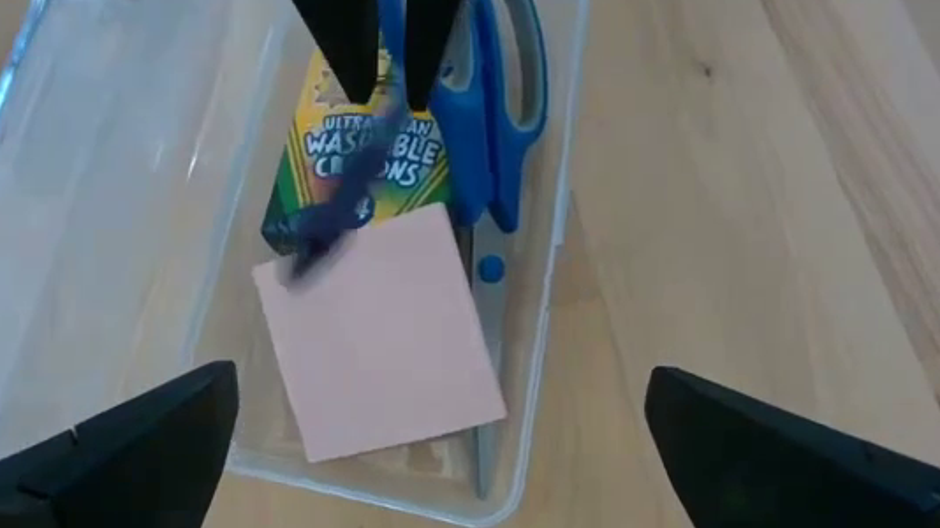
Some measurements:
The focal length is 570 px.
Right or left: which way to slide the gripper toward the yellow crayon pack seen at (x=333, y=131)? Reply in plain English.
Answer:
Relative to the end effector, the yellow crayon pack seen at (x=333, y=131) falls on the left.
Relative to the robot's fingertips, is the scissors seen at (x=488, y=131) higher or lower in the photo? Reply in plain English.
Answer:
The scissors seen at (x=488, y=131) is higher in the photo.
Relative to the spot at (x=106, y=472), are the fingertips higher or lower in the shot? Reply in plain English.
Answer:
In the shot, the fingertips appear higher than the spot at (x=106, y=472).
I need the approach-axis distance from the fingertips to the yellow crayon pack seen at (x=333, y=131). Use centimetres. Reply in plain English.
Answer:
Ignoring sideways offset, the yellow crayon pack seen at (x=333, y=131) is ahead of the fingertips along the tool axis by 13 cm.
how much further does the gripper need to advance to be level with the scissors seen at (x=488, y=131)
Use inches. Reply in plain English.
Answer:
To be level with the scissors seen at (x=488, y=131), the gripper must still advance 4 in.
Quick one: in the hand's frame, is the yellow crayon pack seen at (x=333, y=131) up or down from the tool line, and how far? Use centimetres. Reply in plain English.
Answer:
The up/down move of the end effector in its own frame that lines it up with the yellow crayon pack seen at (x=333, y=131) is 4 cm up.
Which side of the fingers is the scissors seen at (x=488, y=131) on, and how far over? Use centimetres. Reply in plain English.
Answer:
The lateral offset of the scissors seen at (x=488, y=131) from the gripper fingertips is 2 cm to the right.
